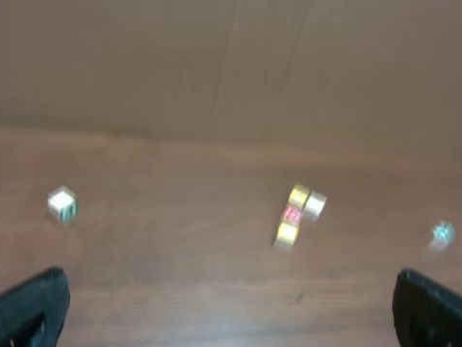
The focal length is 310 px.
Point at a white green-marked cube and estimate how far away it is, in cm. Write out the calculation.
Position in the image: (62, 199)
Opposite edges: (51, 193), (74, 215)
Size in pixels = √((74 − 51)² + (215 − 193)²) = 32 px
Physical size ≈ 4.9 cm
Depth = focal length × physical size / size in pixels = 310 × 4.9 / 32 = 47.5 cm
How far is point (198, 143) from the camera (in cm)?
72.4
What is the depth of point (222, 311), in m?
0.435
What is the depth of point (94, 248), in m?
0.468
